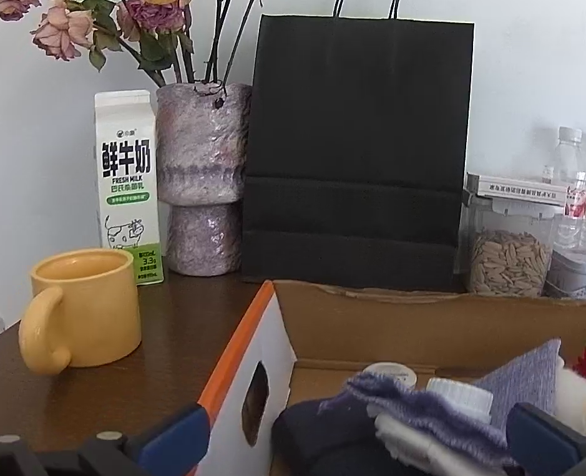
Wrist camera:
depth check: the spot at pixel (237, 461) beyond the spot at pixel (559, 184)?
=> No.
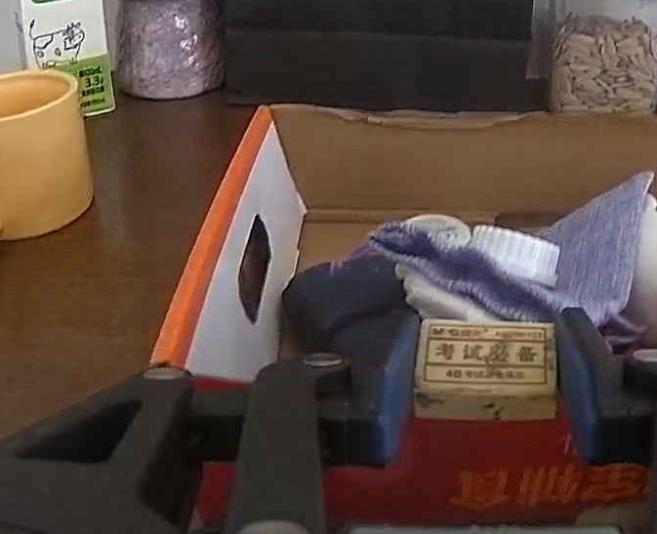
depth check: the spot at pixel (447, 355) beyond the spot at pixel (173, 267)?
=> No.
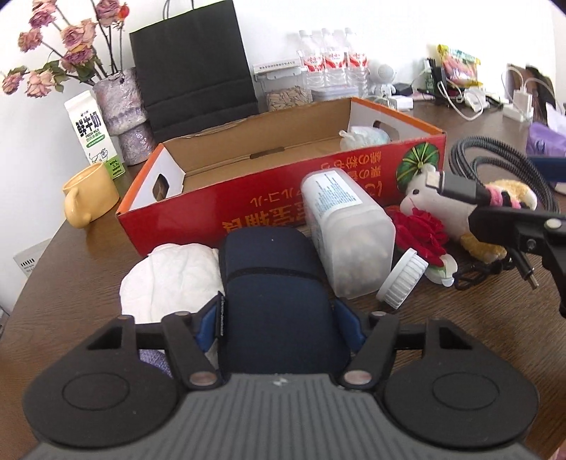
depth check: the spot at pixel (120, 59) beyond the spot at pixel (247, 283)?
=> Yes.
